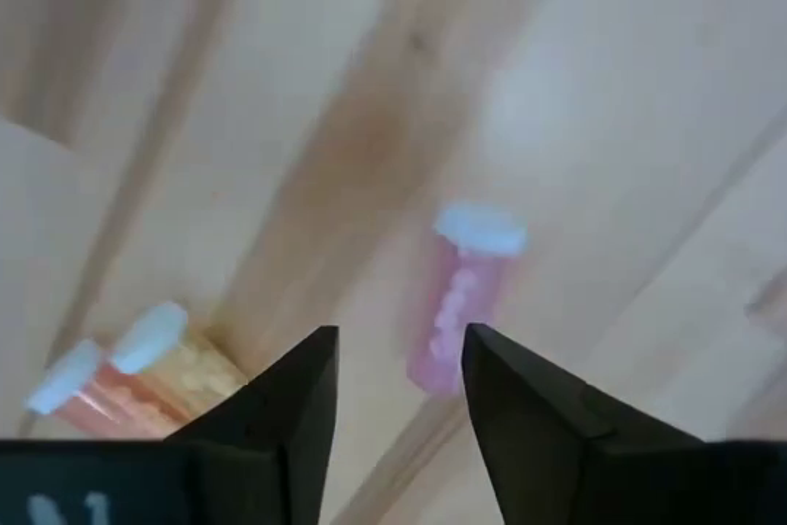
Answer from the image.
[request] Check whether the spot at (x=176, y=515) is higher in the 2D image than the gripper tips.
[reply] No.
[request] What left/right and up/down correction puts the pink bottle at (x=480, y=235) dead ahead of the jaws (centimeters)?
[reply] 3.1cm right and 0.9cm up in the tool frame.
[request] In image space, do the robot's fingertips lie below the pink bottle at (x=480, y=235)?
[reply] Yes.
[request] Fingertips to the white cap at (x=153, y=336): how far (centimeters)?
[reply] Close to 9.4cm.
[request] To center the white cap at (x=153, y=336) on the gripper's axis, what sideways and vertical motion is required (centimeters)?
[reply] Move 8.0cm left and 2.2cm down.
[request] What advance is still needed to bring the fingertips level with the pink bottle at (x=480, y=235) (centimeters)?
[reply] Estimated 5.9cm.
